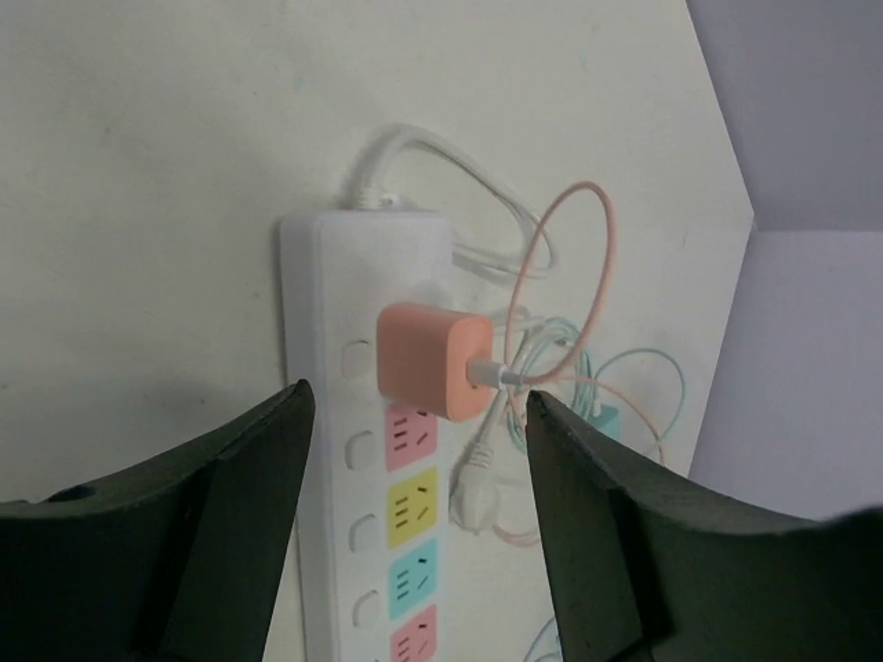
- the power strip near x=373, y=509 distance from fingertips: 12.2 cm
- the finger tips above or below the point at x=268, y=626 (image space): above
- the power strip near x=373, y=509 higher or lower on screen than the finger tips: lower
